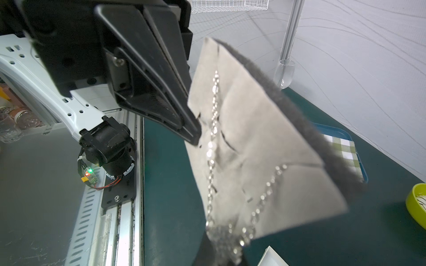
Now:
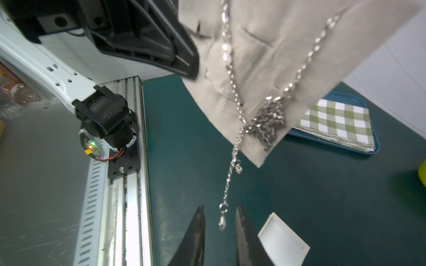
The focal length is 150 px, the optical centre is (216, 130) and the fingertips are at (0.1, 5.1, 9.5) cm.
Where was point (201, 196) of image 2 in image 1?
[196, 228]
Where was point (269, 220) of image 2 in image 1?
[266, 254]
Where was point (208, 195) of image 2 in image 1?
[203, 227]
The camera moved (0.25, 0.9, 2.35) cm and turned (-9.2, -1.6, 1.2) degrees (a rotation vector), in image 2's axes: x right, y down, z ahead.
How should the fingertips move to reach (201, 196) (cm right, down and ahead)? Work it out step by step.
Match in image 1: (196, 228)
Lens distortion: small
Without the rotation = (196, 228) rotated by (9.2, 1.6, -1.2) degrees = (203, 197)
Parallax in x = 203 − 201 = 2 px, too small to triangulate
Depth ≈ 33.3 cm
Right of the camera ≈ -3.4 cm
Down from the camera ≈ 13.7 cm
Offset = (right, down, depth) − fingertips = (-3.4, 13.7, 33.3) − (0.1, 5.1, 9.5) = (-3.5, 8.6, 23.8) cm
Would closing now pinch that exact spot? no
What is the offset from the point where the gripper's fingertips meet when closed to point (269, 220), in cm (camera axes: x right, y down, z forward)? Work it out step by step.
Match in image 1: (266, 254)
Lens distortion: small
Without the rotation = (266, 254) rotated by (9.2, 1.6, -1.2) degrees = (267, 218)
Parallax in x = 267 − 269 = -2 px, too small to triangulate
Depth ≈ 30.0 cm
Right of the camera ≈ 10.7 cm
Down from the camera ≈ 16.9 cm
Offset = (right, down, depth) − fingertips = (10.7, 16.9, 30.0) − (0.1, 5.1, 9.5) = (10.6, 11.8, 20.5) cm
Would closing now pinch that exact spot? no
